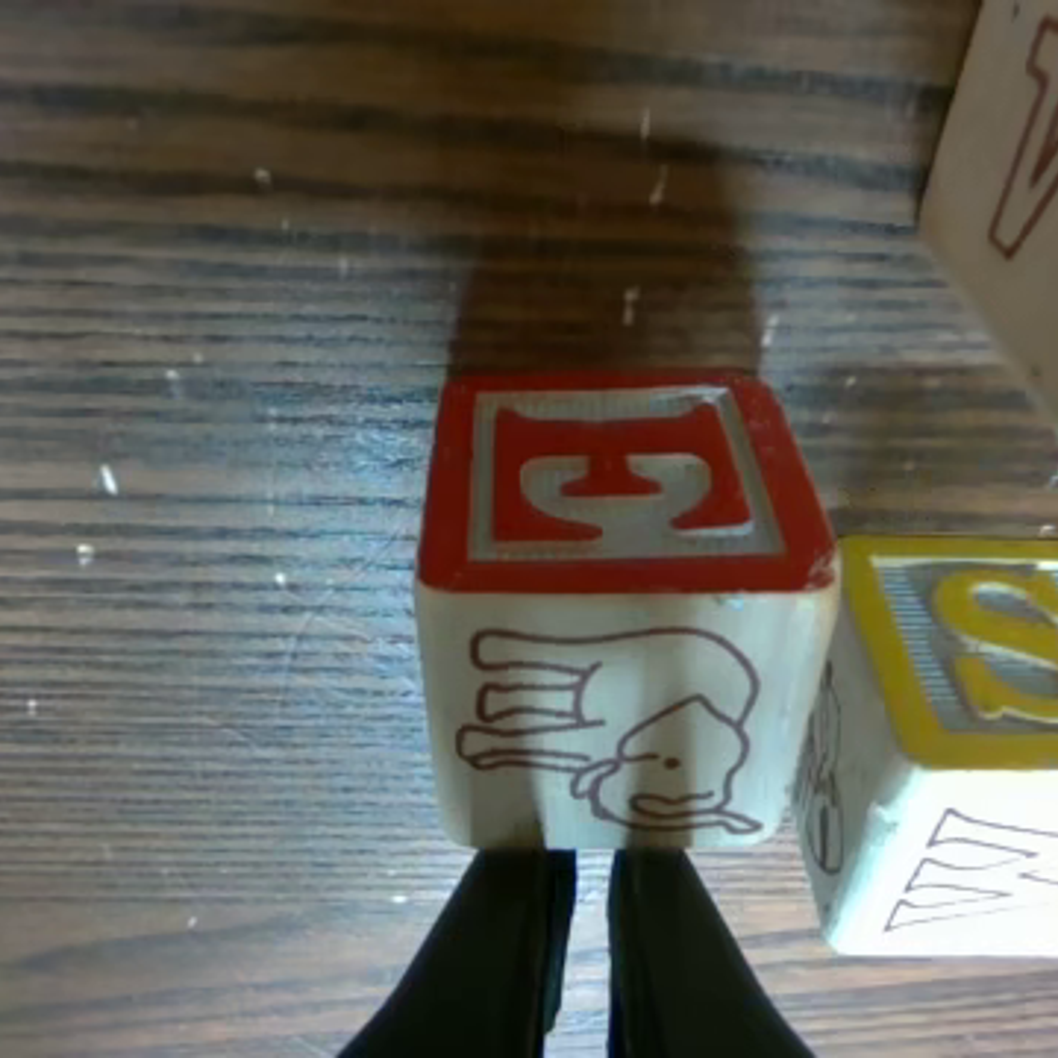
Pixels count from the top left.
- Looking at the picture, what's the actual width of the elephant cube at pixel (x=630, y=589) in centimeters? Roughly is fine.
- My estimate is 3 cm.
- Depth to the elephant cube at pixel (x=630, y=589), please. Measure in centimeters. Roughly is fine.
- I'd say 6 cm.
- Guess the length of the elephant cube at pixel (x=630, y=589). Measure in centimeters. Roughly is fine.
- Maybe 4 cm.
